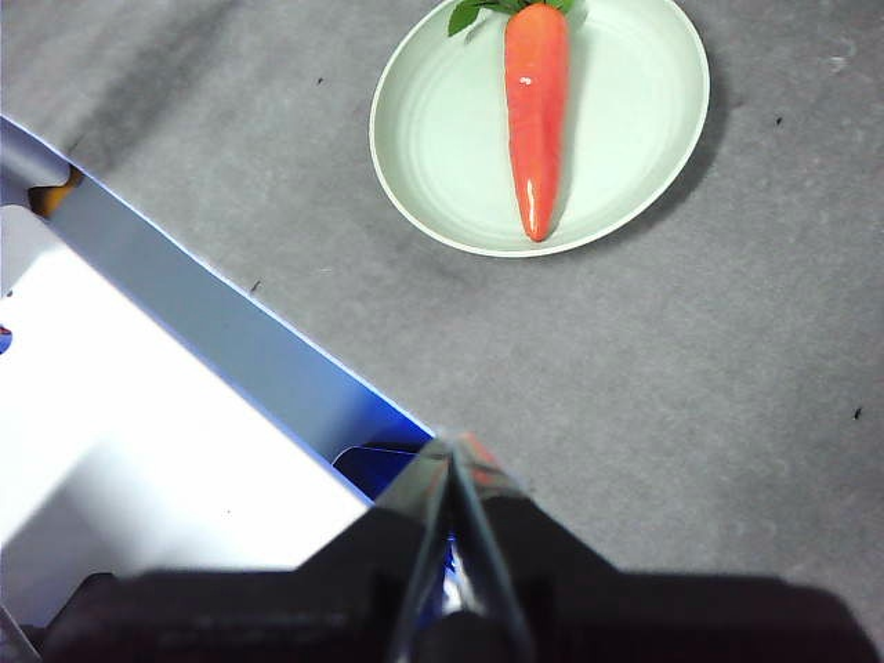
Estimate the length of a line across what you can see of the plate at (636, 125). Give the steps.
True size ≈ 19.4 cm
Edge pixels: (369, 129), (702, 129)
Size in the image = 702 - 369 = 333 px
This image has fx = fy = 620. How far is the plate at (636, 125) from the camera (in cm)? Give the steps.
Distance = focal length * true size / size in the image = 620 * 19.4 / 333 = 36.1 cm
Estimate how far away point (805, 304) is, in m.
0.315
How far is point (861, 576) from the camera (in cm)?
27.6
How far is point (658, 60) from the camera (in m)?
0.368
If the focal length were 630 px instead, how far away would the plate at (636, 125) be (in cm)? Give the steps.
Distance = focal length * true size / size in the image = 630 * 19.4 / 333 = 36.7 cm
